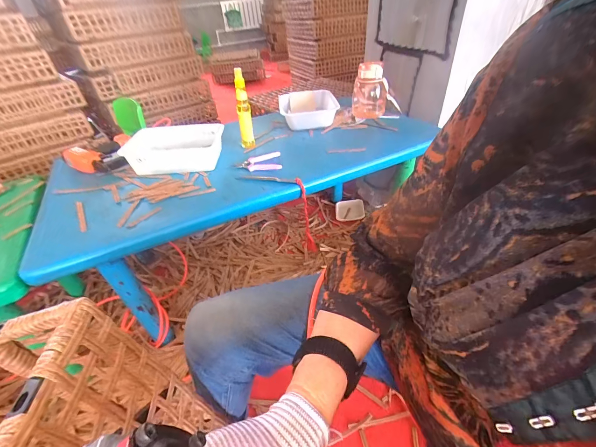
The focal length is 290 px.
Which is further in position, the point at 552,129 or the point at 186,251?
the point at 186,251

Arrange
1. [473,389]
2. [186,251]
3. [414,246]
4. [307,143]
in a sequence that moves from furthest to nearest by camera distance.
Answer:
[186,251], [307,143], [414,246], [473,389]

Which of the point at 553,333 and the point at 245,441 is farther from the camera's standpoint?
the point at 245,441

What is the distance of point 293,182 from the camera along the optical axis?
75.4cm

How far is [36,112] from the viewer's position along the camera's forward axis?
5.072 ft

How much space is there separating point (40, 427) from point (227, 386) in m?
0.311

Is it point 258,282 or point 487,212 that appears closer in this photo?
point 487,212

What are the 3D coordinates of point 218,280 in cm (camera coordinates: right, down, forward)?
(-31.8, 22.8, 114.7)

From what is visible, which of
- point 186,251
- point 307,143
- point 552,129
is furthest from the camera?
point 186,251

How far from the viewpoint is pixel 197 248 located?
1317 mm

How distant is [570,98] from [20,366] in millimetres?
549

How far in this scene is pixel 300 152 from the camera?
972mm

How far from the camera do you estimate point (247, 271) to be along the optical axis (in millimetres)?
1184

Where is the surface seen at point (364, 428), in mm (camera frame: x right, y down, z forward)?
(174, 536, 751)

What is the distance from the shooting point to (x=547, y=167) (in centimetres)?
15.5

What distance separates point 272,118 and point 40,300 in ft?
3.722

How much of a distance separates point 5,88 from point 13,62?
0.459ft

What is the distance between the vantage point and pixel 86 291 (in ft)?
3.690

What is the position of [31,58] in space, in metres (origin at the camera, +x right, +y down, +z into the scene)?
(-1.350, -0.834, 1.448)

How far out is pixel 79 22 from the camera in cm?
158.2

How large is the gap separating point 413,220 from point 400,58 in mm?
894

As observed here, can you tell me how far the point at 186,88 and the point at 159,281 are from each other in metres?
1.533

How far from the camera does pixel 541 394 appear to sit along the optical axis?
186 mm
